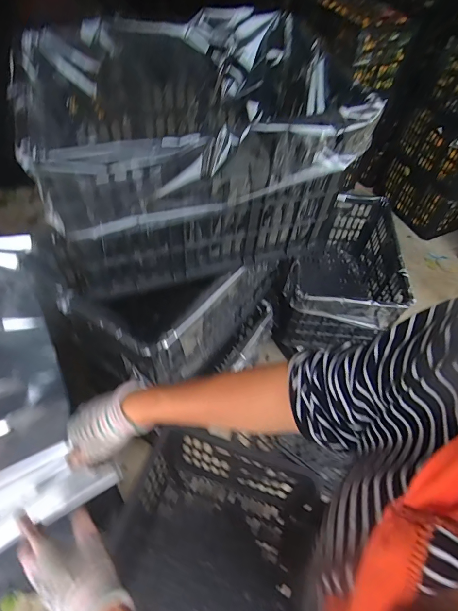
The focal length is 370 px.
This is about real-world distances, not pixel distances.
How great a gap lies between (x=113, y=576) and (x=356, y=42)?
5.750ft

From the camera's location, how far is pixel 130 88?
2.315 ft

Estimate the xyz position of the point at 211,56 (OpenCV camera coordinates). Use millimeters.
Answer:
(-34, -471, 694)

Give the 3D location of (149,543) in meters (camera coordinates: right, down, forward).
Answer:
(-0.188, 0.561, 0.867)

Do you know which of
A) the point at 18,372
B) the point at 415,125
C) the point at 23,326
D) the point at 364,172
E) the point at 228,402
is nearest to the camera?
the point at 228,402

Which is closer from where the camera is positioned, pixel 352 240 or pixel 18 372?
pixel 18 372

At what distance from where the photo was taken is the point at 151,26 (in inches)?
24.60

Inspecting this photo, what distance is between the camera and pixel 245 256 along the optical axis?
715mm

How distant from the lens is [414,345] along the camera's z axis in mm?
297

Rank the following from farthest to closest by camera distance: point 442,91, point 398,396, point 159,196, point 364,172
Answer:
point 364,172, point 442,91, point 159,196, point 398,396

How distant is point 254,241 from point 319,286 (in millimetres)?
903

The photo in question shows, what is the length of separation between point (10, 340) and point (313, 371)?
51.1 centimetres

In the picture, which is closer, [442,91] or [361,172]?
[442,91]

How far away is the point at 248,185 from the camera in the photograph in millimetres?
548

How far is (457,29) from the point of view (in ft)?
4.958

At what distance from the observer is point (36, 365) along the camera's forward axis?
606 mm

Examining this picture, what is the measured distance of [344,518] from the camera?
284 millimetres

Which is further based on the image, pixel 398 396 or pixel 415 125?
pixel 415 125

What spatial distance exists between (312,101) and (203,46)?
0.224 meters

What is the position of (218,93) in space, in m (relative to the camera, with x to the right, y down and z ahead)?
(-0.021, -0.441, 0.763)

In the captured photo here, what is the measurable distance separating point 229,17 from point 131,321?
27.05 inches

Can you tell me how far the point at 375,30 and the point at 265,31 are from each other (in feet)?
3.261

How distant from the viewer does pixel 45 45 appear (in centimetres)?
60.8
